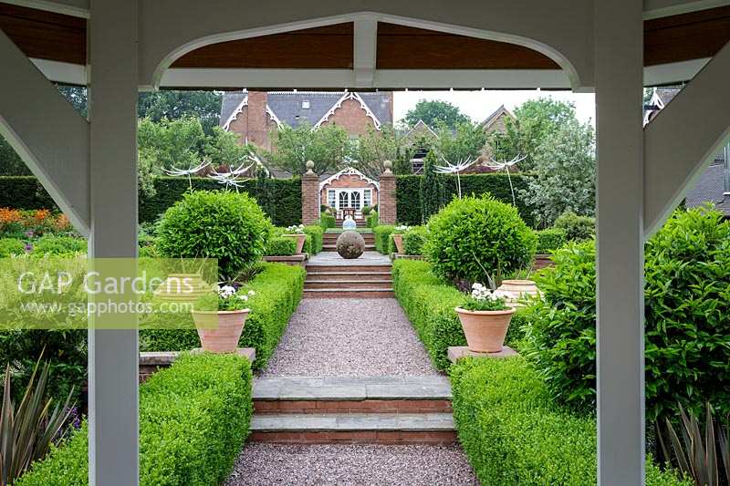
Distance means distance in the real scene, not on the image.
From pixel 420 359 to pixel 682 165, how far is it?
646 centimetres

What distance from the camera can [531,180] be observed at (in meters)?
22.7

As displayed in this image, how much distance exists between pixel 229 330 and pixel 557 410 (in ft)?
12.8

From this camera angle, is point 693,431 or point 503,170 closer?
point 693,431

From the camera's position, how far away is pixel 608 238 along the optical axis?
7.59ft

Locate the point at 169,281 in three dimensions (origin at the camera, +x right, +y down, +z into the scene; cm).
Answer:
(-275, 54, 905)

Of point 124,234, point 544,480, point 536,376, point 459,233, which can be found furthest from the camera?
point 459,233

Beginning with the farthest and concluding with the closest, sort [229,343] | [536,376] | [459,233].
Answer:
[459,233] → [229,343] → [536,376]

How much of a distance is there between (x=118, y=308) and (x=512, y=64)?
2.62 meters

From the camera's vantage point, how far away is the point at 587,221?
1786 cm

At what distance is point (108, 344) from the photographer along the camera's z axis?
7.44 ft

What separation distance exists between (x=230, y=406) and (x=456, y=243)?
5.79 meters

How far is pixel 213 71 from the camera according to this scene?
150 inches

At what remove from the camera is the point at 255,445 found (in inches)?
234

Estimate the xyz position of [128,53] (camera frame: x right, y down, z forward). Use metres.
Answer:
(-0.82, -0.66, 2.24)

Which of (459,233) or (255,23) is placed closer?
(255,23)

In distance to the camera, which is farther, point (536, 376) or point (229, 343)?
point (229, 343)

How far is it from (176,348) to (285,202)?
649 inches

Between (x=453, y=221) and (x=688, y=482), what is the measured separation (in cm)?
730

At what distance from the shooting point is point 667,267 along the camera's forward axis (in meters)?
3.90

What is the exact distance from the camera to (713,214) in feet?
13.7

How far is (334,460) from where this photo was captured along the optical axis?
5.58 metres

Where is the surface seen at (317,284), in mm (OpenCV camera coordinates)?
(-1083, 949, 14586)
